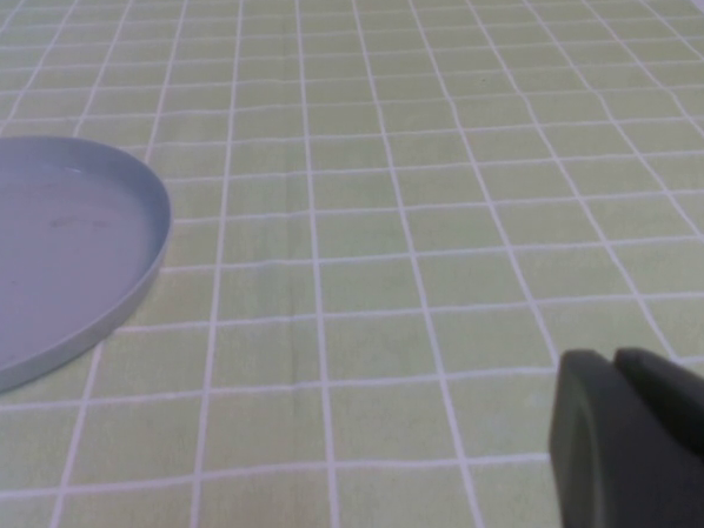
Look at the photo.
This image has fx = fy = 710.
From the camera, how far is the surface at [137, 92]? 487mm.
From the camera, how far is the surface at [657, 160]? 418mm.
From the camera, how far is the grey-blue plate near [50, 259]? 360mm.
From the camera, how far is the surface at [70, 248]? 365mm.
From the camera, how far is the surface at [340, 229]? 376mm.
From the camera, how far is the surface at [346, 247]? 365mm.
